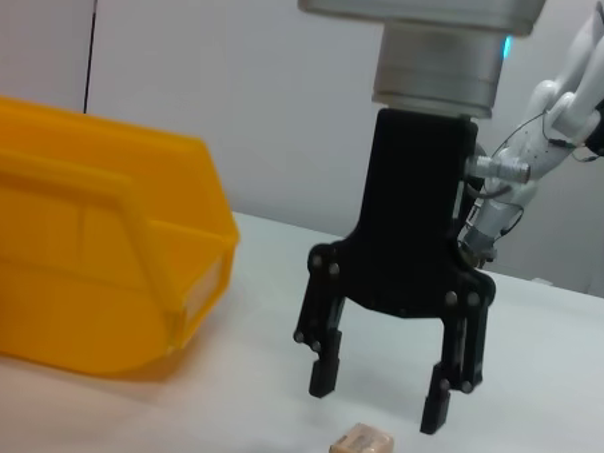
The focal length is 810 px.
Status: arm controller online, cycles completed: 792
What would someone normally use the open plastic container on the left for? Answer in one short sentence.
It is normally used for storing and sorting small items.
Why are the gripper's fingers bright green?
They aren't green; they're black.
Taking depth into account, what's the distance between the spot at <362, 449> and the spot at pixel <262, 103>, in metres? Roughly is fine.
It comes to 0.49 meters.
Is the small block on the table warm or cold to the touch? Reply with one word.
Unknown
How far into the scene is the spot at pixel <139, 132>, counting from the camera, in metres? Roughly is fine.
Its depth is about 0.53 meters.
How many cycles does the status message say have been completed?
792 cycles
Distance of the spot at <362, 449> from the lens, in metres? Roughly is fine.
Estimated at 0.40 meters.
